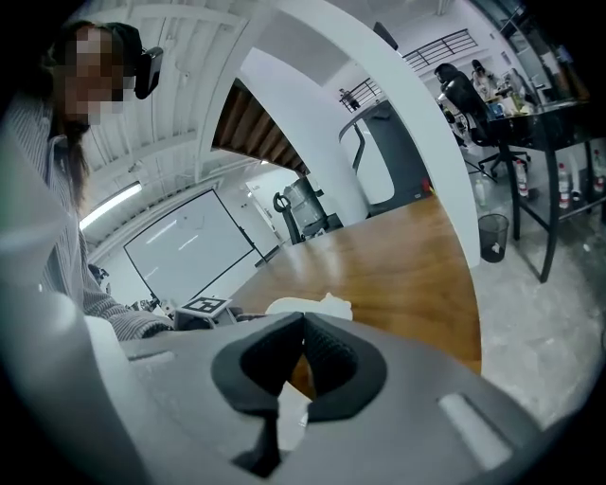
Pick the nearer of the table at (399,255) and the spot at (205,224).
the table at (399,255)

Pick the nearer of the spot at (278,284) and the spot at (299,121).
the spot at (278,284)

Pick the nearer of the spot at (195,134) and the spot at (231,162).
the spot at (195,134)

